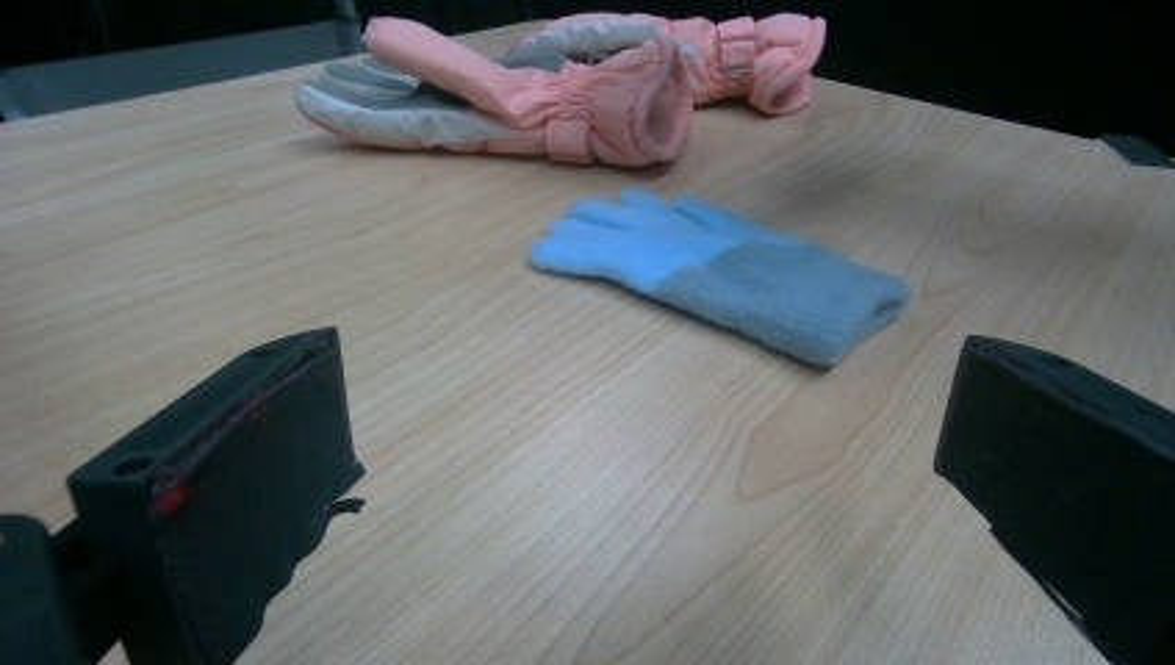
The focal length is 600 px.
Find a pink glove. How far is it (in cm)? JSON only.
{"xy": [605, 112], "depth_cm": 28.4}
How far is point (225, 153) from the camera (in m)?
0.329
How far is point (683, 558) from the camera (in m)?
0.140
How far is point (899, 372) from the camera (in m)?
0.193
